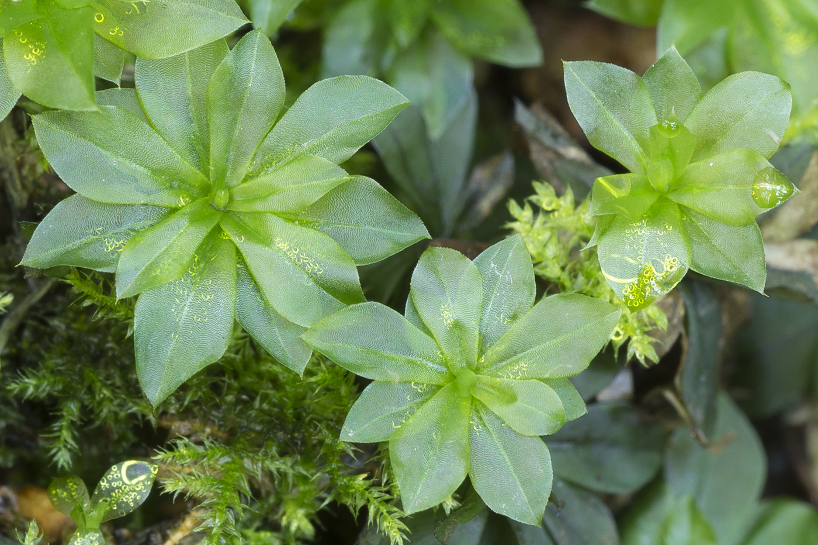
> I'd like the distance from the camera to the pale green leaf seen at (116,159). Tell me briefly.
That's 2.9 centimeters.
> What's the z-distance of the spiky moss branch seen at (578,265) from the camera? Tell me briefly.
It's 3.5 centimeters away.
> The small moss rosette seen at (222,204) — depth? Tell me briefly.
Estimated at 3.0 centimeters.
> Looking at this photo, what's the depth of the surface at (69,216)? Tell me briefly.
Around 3.0 centimeters.
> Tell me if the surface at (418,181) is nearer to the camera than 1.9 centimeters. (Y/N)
N
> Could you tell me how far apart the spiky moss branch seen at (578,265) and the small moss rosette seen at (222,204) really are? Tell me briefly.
It's about 1.5 centimeters.
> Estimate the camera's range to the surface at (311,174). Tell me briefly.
The surface at (311,174) sits about 3.0 centimeters away.
